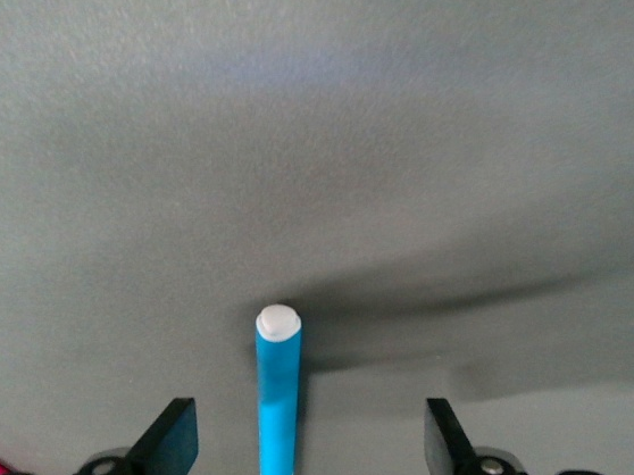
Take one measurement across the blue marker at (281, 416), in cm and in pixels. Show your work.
Real span ≈ 1.4 cm
Endpoints: (259, 416), (295, 416)
Span in pixels = 295 - 259 = 36 px
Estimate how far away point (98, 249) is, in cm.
14.3
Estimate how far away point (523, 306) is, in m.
0.133
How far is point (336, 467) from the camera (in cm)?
19.3
